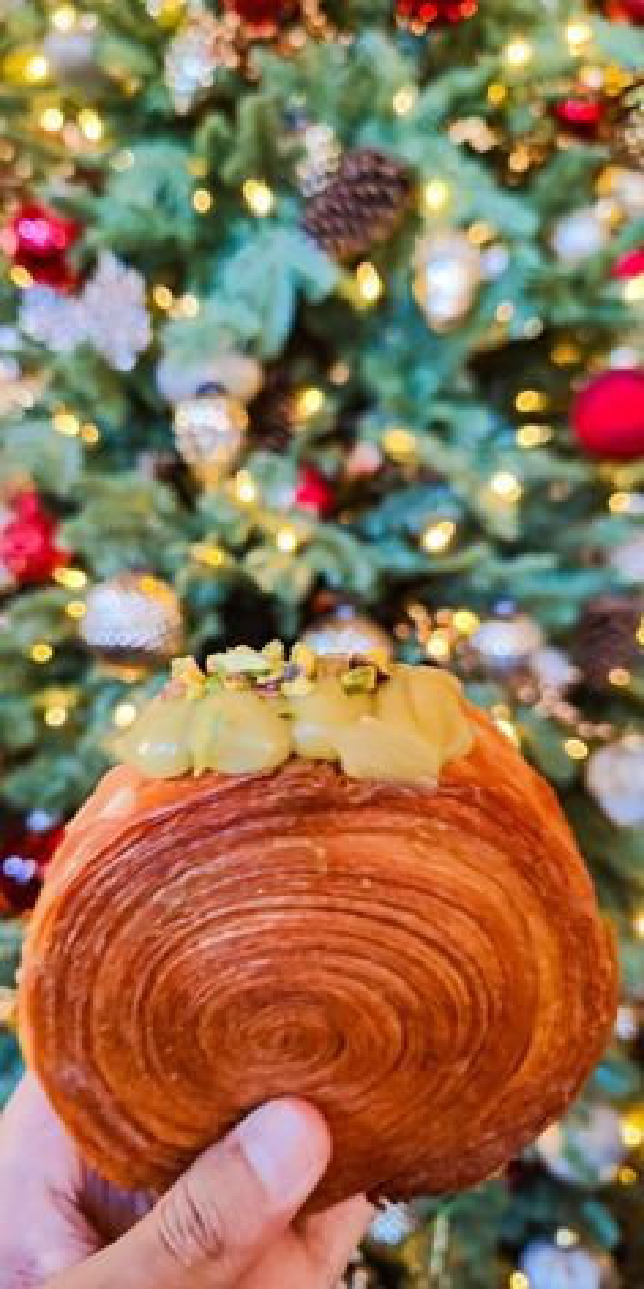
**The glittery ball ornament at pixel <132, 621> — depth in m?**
approx. 1.54 m

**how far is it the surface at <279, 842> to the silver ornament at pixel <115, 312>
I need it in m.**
approx. 0.70 m

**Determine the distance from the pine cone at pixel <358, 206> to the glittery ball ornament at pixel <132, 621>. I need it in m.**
approx. 0.37 m

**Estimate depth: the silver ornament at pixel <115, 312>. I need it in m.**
approx. 1.58 m

